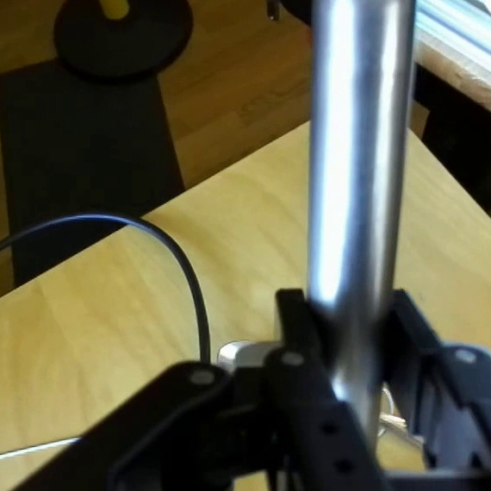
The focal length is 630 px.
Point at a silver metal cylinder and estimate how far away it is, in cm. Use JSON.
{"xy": [363, 65], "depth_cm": 12.6}
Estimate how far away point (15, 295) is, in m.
0.483
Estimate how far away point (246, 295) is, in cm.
46.3
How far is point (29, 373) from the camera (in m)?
0.458
